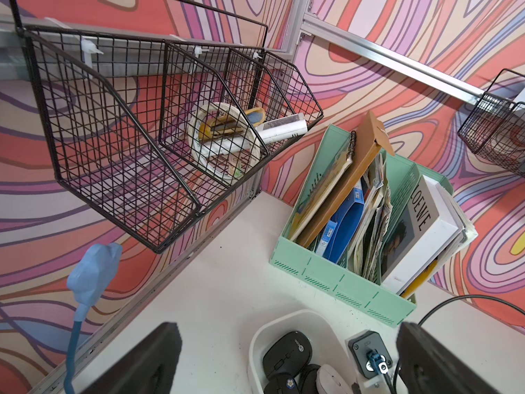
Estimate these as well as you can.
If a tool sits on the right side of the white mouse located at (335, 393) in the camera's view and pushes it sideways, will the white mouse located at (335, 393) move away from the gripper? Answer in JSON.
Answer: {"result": "no"}
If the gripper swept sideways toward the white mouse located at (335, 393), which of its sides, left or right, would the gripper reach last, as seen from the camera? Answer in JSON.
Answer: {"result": "right"}
